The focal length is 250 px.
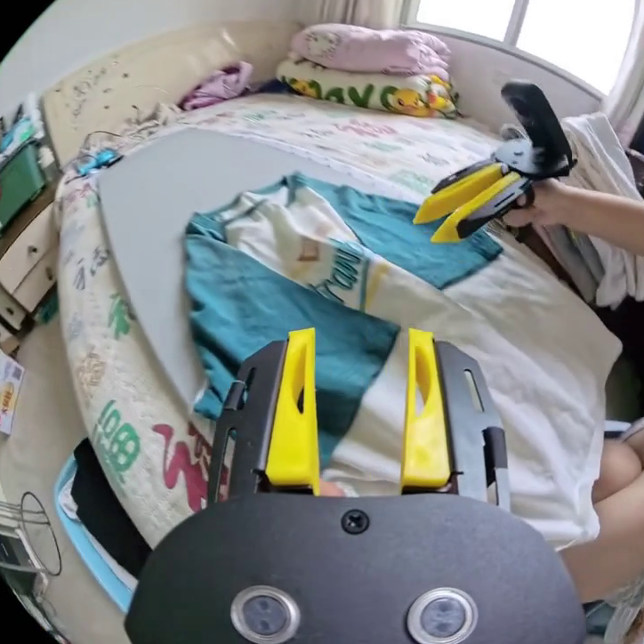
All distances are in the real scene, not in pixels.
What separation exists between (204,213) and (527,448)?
0.561 meters

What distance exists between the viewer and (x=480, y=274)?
0.299 meters

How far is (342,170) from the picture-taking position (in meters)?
0.471

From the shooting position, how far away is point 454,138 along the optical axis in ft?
2.340

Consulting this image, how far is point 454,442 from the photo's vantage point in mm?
61

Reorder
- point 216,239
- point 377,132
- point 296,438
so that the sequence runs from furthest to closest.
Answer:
point 377,132, point 216,239, point 296,438

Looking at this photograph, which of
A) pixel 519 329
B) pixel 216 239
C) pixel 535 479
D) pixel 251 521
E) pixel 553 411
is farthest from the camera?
pixel 216 239

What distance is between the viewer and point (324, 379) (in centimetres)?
22.8

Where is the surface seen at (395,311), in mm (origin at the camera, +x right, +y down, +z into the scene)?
(81, -12, 268)

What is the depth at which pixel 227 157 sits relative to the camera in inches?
21.35

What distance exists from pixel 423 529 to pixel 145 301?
0.371 m

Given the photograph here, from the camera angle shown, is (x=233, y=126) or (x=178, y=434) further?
(x=233, y=126)

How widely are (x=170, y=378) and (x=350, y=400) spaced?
0.660 ft

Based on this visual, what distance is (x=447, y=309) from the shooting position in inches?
10.50

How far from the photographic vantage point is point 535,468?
163mm

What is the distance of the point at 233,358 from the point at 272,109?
3.868 ft

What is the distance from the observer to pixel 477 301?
273 mm

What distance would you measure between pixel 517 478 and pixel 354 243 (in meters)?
0.334

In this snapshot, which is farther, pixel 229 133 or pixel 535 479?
pixel 229 133

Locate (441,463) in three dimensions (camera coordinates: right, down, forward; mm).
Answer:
(32, 39, 57)

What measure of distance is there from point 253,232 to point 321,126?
62.0 cm

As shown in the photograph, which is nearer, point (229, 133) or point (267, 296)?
point (267, 296)

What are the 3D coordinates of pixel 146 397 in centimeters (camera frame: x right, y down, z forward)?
(-20.3, 8.3, 24.2)
